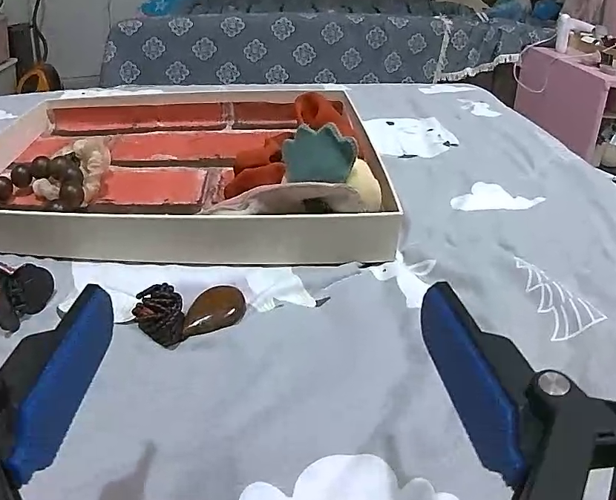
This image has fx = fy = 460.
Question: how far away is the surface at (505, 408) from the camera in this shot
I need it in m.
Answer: 0.073 m

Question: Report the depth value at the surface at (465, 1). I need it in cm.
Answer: 284.6 cm

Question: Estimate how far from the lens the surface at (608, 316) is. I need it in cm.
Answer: 22.1 cm

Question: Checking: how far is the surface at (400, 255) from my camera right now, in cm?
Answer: 27.9 cm

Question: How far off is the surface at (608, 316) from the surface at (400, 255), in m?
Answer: 0.136 m

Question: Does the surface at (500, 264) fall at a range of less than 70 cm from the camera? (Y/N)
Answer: Y

